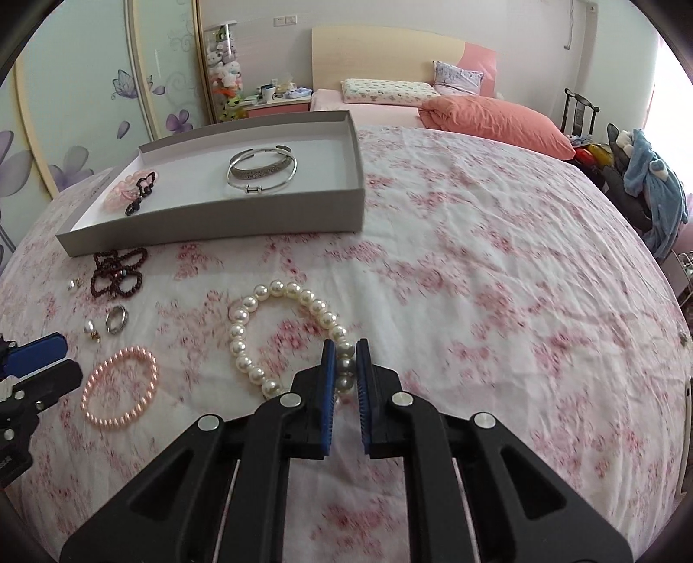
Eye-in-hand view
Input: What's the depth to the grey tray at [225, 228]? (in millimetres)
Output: ~172 millimetres
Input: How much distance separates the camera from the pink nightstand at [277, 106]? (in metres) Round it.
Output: ~1.51 metres
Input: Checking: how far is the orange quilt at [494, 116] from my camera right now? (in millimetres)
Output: ~827 millimetres
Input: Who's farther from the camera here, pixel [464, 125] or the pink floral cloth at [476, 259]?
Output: pixel [464, 125]
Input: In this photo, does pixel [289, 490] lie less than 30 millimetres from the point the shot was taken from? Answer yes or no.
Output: no
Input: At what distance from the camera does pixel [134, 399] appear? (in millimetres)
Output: ~103 millimetres
